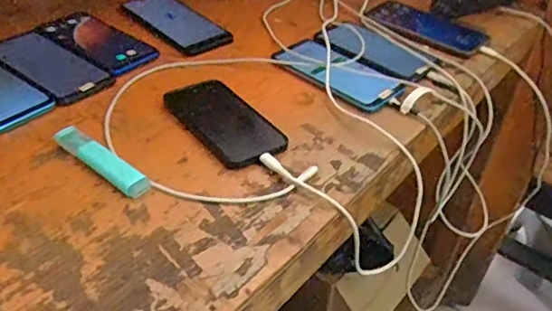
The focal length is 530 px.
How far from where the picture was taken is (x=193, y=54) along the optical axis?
68.3cm

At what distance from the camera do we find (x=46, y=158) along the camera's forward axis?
1.658 feet

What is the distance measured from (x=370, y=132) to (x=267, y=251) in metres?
0.190

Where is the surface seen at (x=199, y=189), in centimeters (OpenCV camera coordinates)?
(-7.0, 3.1, 48.6)

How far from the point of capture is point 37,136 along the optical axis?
530 mm

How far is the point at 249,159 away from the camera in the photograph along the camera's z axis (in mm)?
519

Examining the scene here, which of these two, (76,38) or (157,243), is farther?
(76,38)

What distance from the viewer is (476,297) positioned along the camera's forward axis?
1.364m

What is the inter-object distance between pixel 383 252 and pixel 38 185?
59.6 centimetres

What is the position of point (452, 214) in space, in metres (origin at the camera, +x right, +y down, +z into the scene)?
(0.365, 0.123, 1.103)

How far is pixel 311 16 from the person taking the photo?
0.776 meters

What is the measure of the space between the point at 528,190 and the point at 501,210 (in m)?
0.075

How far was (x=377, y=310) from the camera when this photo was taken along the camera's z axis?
0.972 m

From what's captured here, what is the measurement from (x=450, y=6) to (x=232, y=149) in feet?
1.529

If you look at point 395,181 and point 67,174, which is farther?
point 395,181

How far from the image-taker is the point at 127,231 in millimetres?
441

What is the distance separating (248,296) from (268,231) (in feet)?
0.209

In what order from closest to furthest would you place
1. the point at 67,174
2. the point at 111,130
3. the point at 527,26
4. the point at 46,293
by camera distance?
1. the point at 46,293
2. the point at 67,174
3. the point at 111,130
4. the point at 527,26

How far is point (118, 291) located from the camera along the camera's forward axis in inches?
15.51

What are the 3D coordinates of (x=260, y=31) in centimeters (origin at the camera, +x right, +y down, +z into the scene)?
(-2.2, -17.2, 73.7)

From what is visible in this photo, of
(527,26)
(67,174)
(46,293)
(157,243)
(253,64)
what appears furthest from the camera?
(527,26)

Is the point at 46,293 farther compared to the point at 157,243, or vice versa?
the point at 157,243
